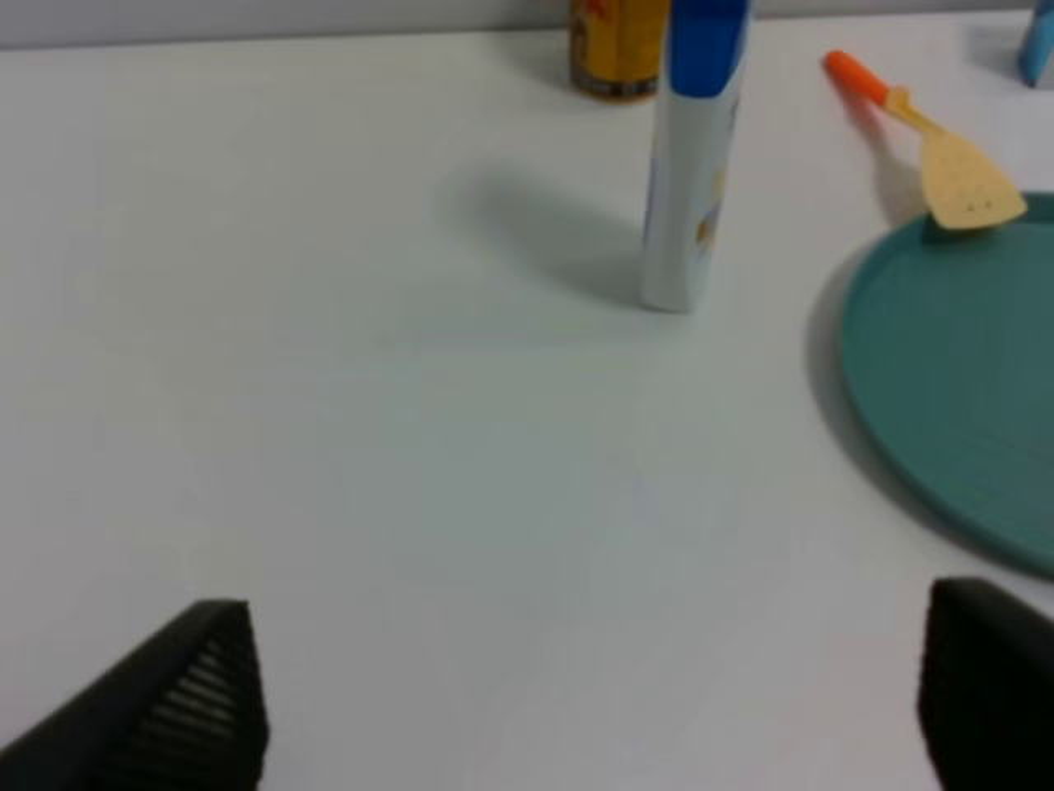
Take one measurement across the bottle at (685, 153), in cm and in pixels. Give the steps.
True size ≈ 3.0 cm
Edge pixels: (653, 149), (728, 159)
Size in pixels = √((728 − 653)² + (159 − 149)²) = 76 px
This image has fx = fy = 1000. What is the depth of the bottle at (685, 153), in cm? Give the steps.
Depth = focal length × true size / size in pixels = 1000 × 3.0 / 76 = 39.5 cm
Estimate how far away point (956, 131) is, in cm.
56.8
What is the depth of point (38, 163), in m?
0.53
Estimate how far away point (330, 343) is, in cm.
45.1
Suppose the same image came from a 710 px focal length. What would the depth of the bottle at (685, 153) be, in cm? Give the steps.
Depth = focal length × true size / size in pixels = 710 × 3.0 / 76 = 28.0 cm
